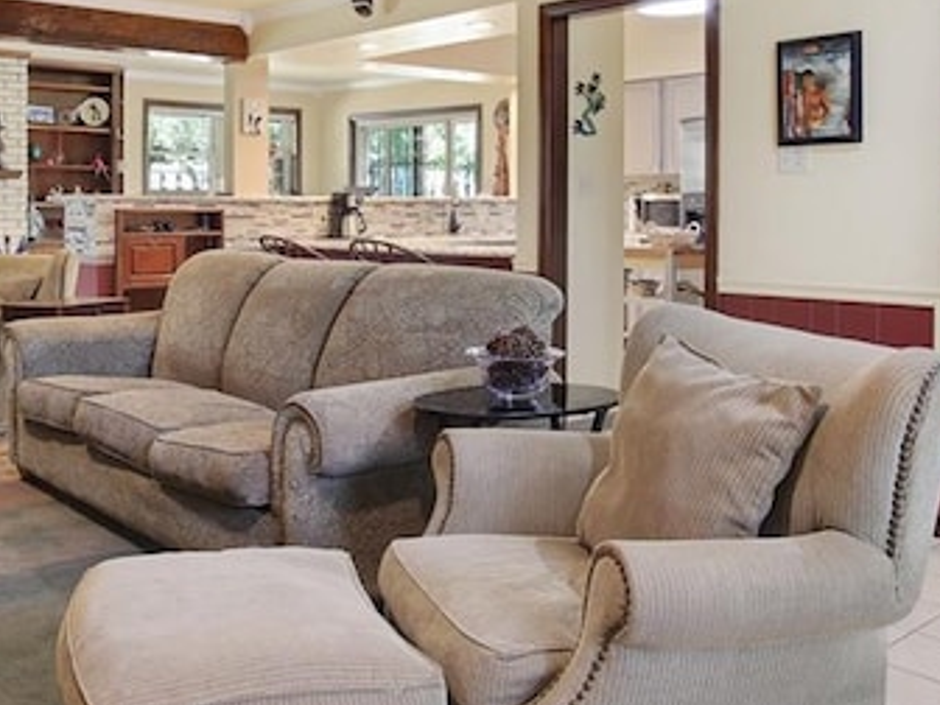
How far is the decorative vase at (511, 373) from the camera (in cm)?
265.2
